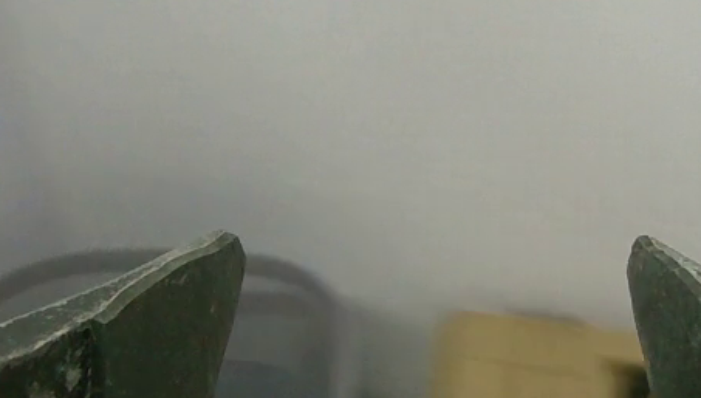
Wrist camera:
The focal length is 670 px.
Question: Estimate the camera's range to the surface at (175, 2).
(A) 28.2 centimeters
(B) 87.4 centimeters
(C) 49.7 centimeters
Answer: (C) 49.7 centimeters

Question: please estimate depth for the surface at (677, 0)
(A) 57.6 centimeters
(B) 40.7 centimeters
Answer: (B) 40.7 centimeters

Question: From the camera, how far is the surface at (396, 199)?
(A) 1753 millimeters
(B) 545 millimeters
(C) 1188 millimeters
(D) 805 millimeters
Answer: (B) 545 millimeters

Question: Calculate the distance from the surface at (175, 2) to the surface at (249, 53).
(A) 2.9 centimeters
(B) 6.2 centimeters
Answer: (B) 6.2 centimeters

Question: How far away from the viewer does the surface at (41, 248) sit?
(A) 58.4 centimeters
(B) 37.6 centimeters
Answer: (A) 58.4 centimeters

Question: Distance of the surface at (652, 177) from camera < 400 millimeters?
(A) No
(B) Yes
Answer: (A) No

